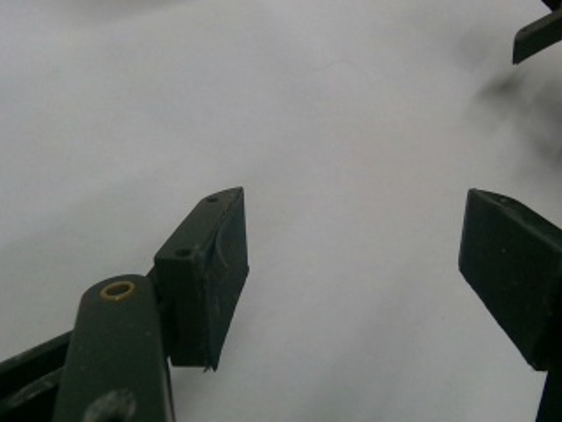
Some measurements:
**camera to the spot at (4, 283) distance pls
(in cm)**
12.9 cm.

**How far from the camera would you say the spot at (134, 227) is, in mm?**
150 mm.

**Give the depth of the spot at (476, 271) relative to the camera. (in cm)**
9.3 cm.

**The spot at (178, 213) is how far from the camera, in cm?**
15.9 cm.

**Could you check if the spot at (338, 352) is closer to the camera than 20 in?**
Yes.

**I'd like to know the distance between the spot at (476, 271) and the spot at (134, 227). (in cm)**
12.0 cm.

